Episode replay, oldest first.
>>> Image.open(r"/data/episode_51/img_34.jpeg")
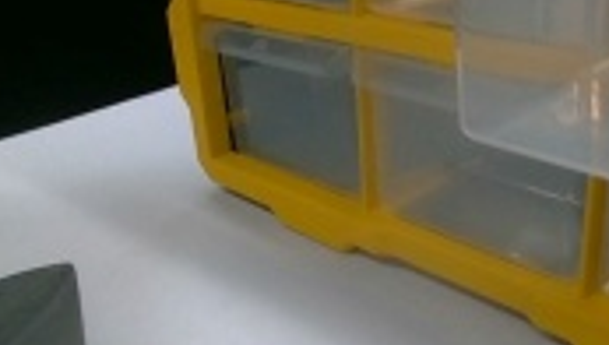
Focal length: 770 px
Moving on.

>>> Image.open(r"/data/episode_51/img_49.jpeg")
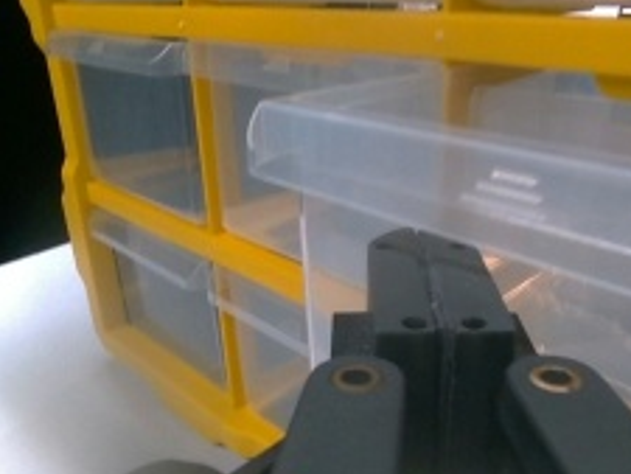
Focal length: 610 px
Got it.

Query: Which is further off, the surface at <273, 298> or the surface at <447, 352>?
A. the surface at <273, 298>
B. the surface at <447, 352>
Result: A
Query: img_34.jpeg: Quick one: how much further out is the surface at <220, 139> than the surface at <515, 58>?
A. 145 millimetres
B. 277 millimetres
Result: B
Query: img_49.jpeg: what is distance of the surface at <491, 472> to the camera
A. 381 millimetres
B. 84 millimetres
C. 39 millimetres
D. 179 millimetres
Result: B
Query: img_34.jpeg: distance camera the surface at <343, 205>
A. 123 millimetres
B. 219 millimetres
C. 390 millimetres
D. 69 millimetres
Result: C
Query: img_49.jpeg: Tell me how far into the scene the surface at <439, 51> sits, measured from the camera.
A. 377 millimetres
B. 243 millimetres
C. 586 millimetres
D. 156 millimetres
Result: D
